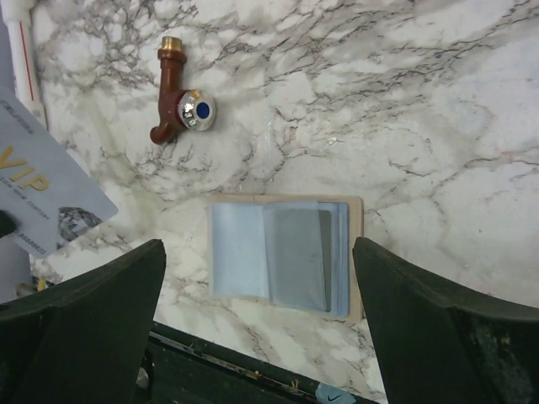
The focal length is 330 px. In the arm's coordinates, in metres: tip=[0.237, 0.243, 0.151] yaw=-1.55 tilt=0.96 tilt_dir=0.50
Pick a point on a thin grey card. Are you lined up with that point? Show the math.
Thin grey card: at (46, 189)
Where the gripper would land if lowered vertically: (358, 218)
Error right in the image ≈ -0.108 m
Error up in the image ≈ 0.026 m
Image right, in the arm's axes = (cos(yaw), sin(yaw)) = (cos(-1.55), sin(-1.55)) = (0.021, -1.000)
Image up, in the arm's axes = (-sin(yaw), cos(yaw)) = (1.000, 0.021)
Move = error right × image right + error up × image up = -0.108 × (0.021, -1.000) + 0.026 × (1.000, 0.021) = (0.024, 0.109) m
Goal = tip + move = (0.237, 0.243) + (0.024, 0.109) = (0.261, 0.352) m
Distance to move = √(0.024² + 0.109²) = 0.112 m
Lined up (within 0.02 m)? 0.112 ≥ 0.02, so no
